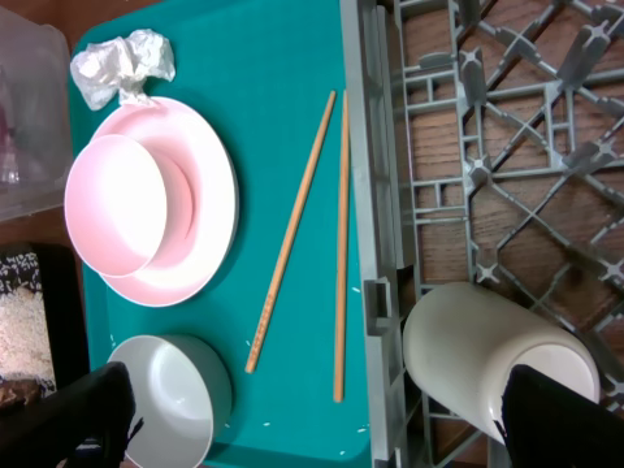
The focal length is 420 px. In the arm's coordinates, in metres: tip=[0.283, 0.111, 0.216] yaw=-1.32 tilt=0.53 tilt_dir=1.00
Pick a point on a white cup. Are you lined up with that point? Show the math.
White cup: at (495, 351)
Spot straight below the gripper: (433, 266)
Offset right in the picture ≈ 0.041 m
Offset up in the picture ≈ -0.022 m
Picture right, in the arm's axes = (cos(yaw), sin(yaw)) = (cos(-1.32), sin(-1.32)) = (0.248, -0.969)
Picture up, in the arm's axes = (-sin(yaw), cos(yaw)) = (0.969, 0.248)
Move = offset right × picture right + offset up × picture up = 0.041 × (0.248, -0.969) + (-0.022) × (0.969, 0.248) = (-0.011, -0.045) m
Goal = tip + move = (0.283, 0.111) + (-0.011, -0.045) = (0.272, 0.066) m
Length of the move = √((-0.011)² + (-0.045)²) = 0.046 m
Lined up (within 0.02 m)? 0.046 ≥ 0.02, so no
